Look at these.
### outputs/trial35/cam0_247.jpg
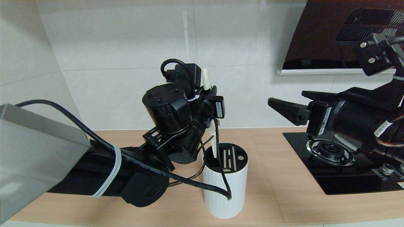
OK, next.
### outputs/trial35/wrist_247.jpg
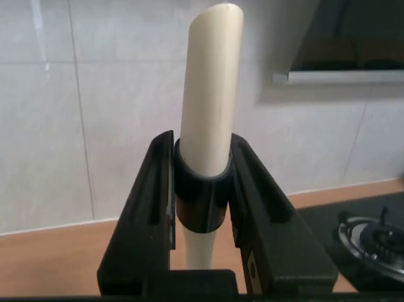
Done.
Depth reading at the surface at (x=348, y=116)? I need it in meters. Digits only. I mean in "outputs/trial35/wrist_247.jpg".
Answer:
0.894
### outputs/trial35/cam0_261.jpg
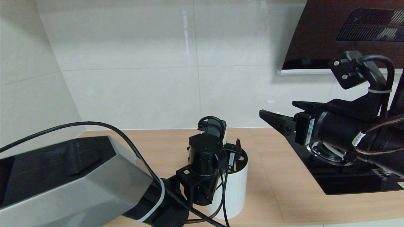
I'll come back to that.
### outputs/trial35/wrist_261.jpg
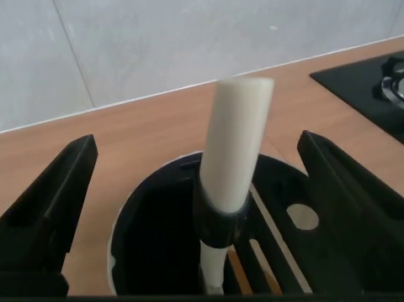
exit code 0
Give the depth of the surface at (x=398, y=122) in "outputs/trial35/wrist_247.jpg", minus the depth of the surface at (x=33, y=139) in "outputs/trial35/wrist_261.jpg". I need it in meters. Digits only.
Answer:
0.438
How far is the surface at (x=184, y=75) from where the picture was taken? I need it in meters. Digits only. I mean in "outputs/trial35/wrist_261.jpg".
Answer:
0.675
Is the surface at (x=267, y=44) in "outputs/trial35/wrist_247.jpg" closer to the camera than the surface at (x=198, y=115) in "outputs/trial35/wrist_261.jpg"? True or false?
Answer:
false
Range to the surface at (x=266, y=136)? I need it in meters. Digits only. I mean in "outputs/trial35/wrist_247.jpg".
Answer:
0.803
